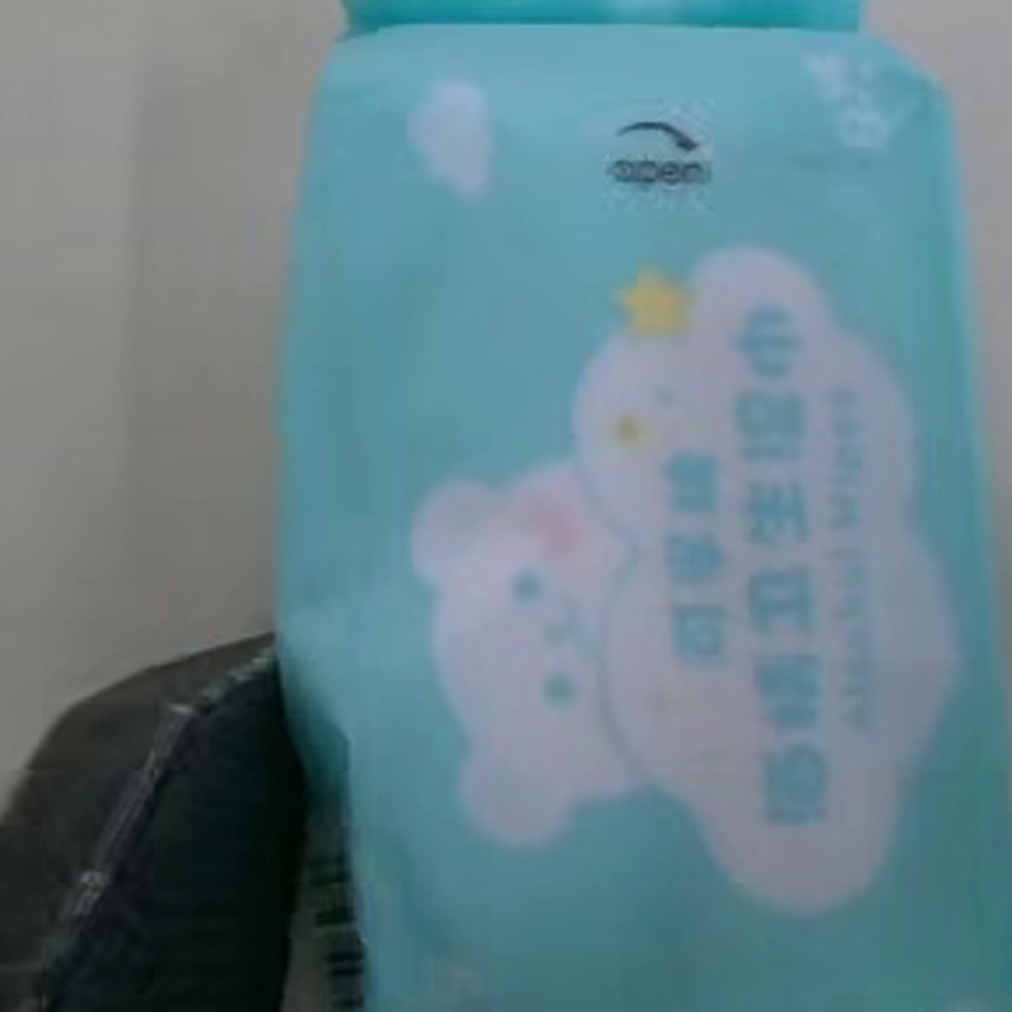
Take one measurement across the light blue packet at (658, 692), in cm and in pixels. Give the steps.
Actual span ≈ 4.7 cm
Edges: (300, 730), (1000, 656)
Span in the image = √((1000 - 300)² + (730 - 656)²) = 704 px
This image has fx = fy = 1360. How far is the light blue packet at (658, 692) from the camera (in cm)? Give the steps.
Distance from the camera = focal length × actual span / span in the image = 1360 × 4.7 / 704 = 9.1 cm
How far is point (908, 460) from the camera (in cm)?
9.3
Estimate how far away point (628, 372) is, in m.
0.09
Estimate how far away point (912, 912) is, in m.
0.09
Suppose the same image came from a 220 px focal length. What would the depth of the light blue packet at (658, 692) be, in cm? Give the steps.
Distance from the camera = focal length × actual span / span in the image = 220 × 4.7 / 704 = 1.5 cm
